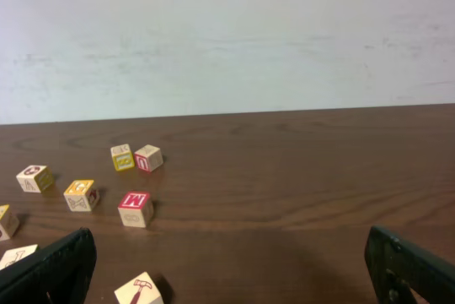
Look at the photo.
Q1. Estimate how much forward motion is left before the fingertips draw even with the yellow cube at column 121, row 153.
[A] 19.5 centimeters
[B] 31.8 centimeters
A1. [B]

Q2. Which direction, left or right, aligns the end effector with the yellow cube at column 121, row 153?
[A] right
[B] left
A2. [B]

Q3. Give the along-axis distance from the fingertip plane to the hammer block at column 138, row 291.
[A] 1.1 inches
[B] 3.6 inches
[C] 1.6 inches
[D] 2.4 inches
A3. [B]

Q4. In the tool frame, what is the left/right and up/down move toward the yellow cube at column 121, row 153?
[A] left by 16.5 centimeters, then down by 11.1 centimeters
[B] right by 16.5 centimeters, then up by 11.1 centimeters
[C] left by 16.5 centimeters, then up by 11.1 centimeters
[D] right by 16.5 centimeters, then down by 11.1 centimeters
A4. [A]

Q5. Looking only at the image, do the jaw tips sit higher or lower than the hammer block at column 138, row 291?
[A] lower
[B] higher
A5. [B]

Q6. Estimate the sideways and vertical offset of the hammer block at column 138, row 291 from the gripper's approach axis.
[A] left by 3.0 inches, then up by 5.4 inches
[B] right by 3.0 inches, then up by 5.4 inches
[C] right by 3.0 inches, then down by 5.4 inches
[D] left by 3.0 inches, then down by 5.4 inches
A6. [D]

